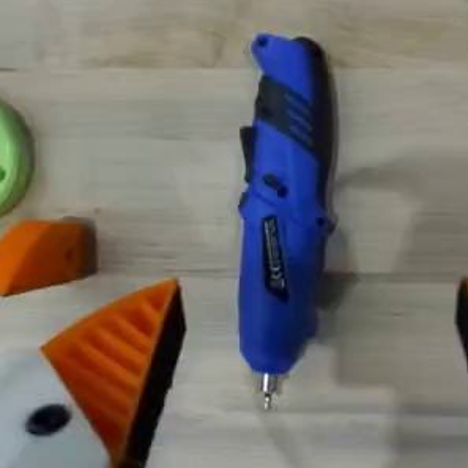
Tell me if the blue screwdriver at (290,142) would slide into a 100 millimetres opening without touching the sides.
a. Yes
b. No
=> a. Yes
